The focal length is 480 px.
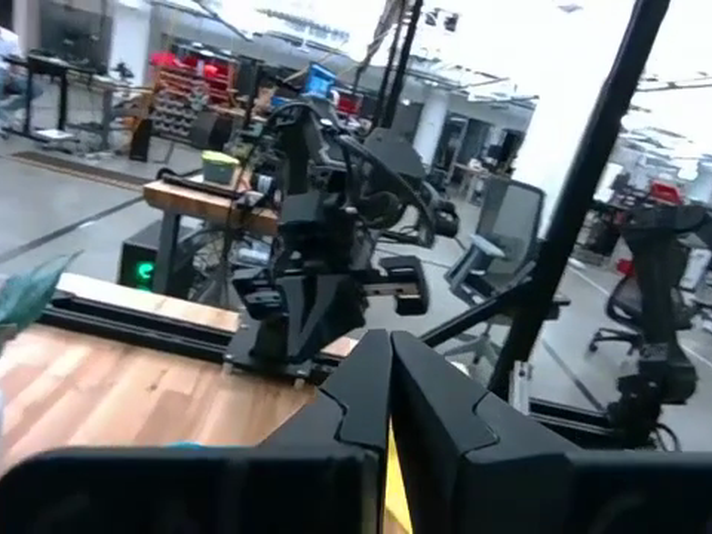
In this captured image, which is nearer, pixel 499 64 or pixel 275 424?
pixel 275 424

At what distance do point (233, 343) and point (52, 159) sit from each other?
5.14 meters

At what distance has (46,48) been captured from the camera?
4.89m

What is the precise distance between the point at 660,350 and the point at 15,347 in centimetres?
95.7

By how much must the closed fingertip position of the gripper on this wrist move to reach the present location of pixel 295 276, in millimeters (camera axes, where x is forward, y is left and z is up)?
(367, 69, 10)

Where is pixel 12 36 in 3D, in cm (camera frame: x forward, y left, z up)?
(474.8, 343.2, 230.2)

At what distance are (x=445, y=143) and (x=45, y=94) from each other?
13.964ft

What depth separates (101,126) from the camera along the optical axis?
202.86 inches

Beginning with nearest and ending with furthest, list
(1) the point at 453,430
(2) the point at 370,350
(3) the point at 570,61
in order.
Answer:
(1) the point at 453,430 → (2) the point at 370,350 → (3) the point at 570,61

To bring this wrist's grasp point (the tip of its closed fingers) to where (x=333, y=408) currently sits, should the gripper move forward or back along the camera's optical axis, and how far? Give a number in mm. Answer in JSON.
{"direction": "back", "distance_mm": 41}

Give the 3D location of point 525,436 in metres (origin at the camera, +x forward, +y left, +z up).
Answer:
(0.061, -0.021, -0.022)

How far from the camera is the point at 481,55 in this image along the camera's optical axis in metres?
4.68

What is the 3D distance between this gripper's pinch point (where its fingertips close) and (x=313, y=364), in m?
0.66

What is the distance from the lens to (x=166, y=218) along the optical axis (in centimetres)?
178.5

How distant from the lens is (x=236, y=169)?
214.0 centimetres

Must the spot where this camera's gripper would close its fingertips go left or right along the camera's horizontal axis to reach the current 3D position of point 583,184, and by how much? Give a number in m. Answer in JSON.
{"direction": "right", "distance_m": 0.297}

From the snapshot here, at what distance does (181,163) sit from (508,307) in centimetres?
503.7

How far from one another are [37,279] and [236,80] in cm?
490.1

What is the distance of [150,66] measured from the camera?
16.215 ft

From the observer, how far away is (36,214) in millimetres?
3516

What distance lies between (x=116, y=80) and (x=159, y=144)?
746 millimetres

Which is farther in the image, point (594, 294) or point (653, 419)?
point (594, 294)

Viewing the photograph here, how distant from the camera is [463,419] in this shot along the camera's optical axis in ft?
0.22

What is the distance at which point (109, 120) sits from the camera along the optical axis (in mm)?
5159

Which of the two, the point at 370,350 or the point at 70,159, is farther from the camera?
the point at 70,159

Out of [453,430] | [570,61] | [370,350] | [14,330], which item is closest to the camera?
[453,430]

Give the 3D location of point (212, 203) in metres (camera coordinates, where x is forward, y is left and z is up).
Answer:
(1.728, 0.516, 0.226)
